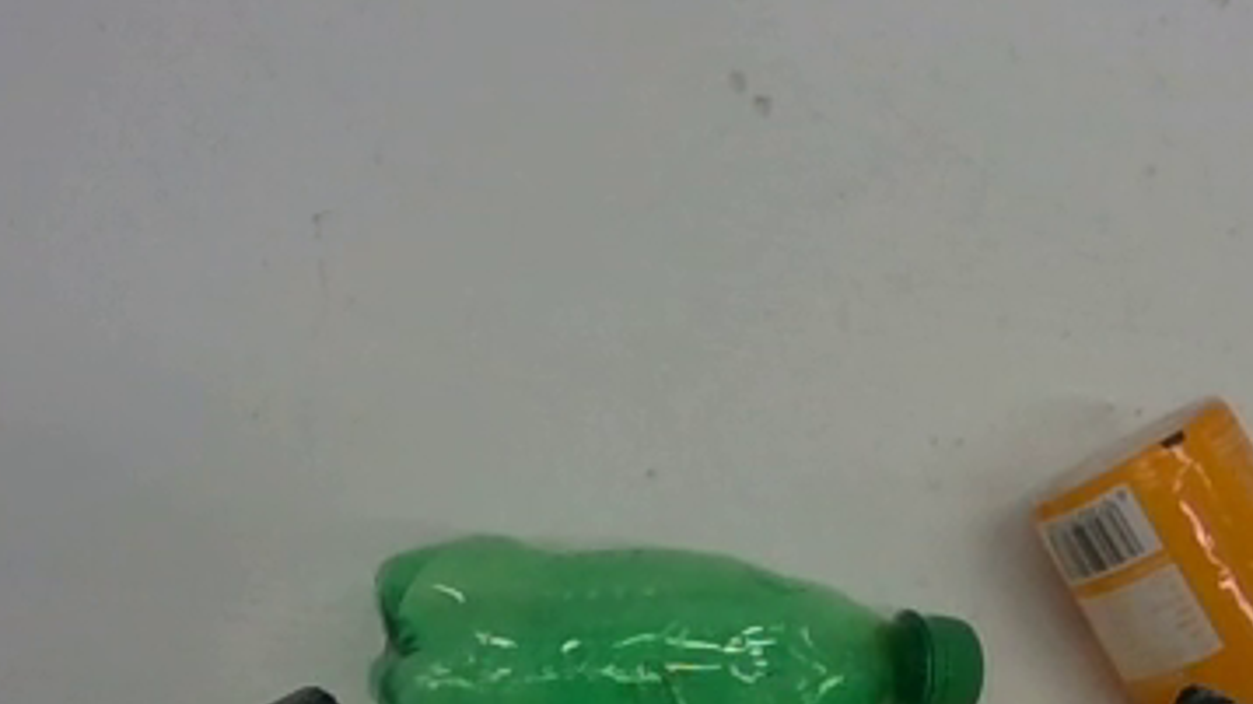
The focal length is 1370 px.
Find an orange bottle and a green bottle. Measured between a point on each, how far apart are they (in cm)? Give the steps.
Orange bottle: pixel (1184, 558), depth ≈ 36.1 cm
Green bottle: pixel (607, 663), depth ≈ 33.2 cm
Difference in the image plane ≈ 15.0 cm
Depth difference = 36.1 - 33.2 = 2.9 cm
Straight-line distance = sqrt(difference in the image plane^2 + depth difference^2) = sqrt(15.0^2 + 2.9^2) = 15.3 cm
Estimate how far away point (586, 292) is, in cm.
40.9
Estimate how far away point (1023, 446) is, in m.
0.422
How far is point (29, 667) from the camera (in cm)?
35.0
